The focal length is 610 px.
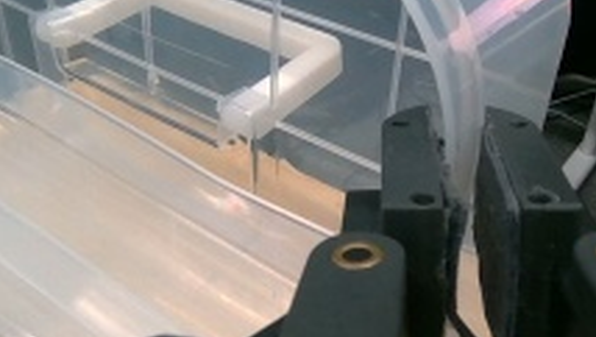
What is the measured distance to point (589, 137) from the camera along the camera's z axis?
5.079 feet

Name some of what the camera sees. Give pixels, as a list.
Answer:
- white handle [185,43]

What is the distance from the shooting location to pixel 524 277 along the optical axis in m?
0.077

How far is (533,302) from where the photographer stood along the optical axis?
0.078 metres

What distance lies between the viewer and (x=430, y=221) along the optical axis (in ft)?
0.259

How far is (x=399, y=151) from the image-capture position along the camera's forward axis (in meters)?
0.094

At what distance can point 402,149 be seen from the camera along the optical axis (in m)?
0.095

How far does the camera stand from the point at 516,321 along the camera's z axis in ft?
0.262
